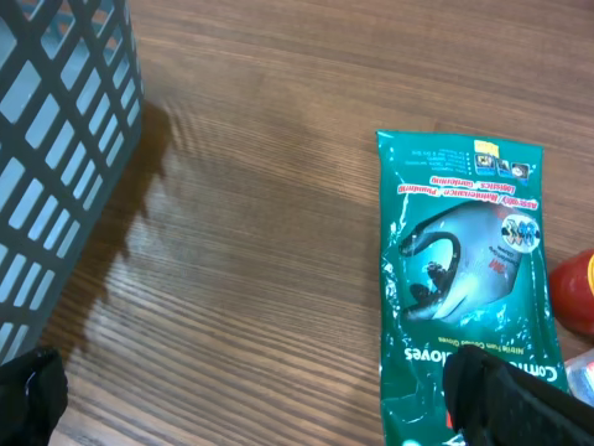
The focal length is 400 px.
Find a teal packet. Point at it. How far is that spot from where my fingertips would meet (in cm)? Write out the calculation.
Where the fingertips would meet: pixel (256, 366), depth ≈ 9.5 cm
Teal packet: pixel (464, 290), depth ≈ 29.7 cm
Ahead = object depth - fingertip depth = 29.7 - 9.5 = 20.2 cm
Right of the fingertips ≈ 15.2 cm
Down from the fingertips ≈ 1.5 cm
Distance = √(ahead² + right² + down²) = √(20.2² + 15.2² + 1.5²) = 25.3 cm
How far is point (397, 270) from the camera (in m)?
0.305
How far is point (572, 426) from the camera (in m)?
0.061
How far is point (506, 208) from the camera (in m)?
0.317
